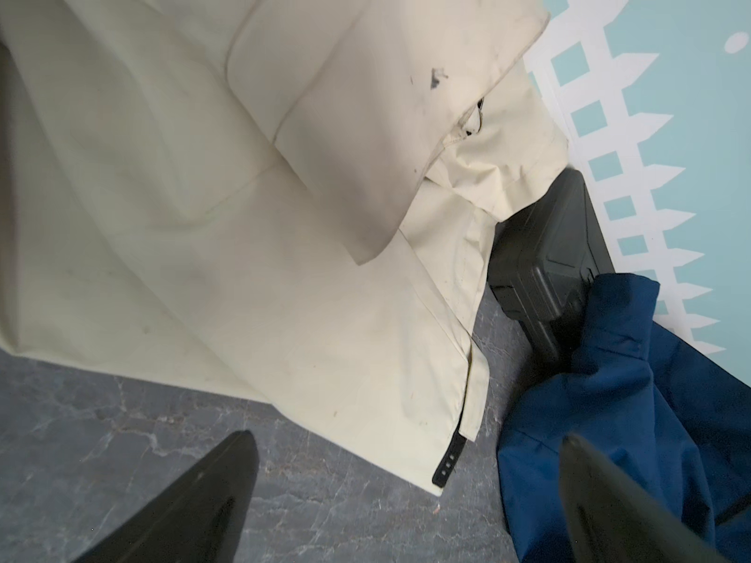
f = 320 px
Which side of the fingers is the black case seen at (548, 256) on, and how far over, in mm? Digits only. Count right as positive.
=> 137
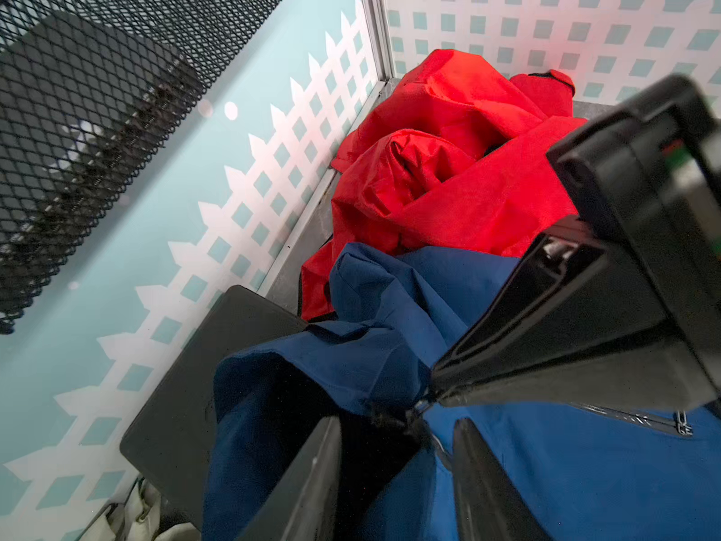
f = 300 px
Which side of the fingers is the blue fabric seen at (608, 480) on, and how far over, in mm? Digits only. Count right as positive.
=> 224
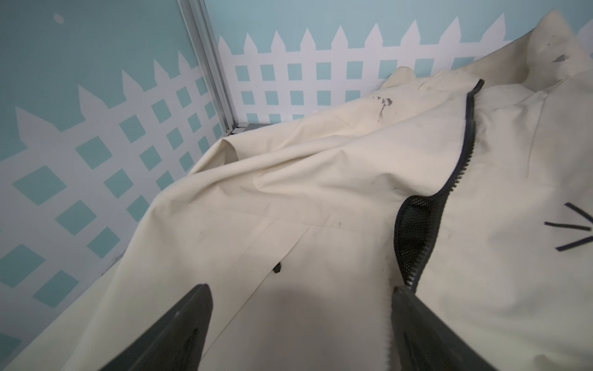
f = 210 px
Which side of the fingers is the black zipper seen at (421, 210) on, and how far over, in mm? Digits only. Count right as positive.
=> 120
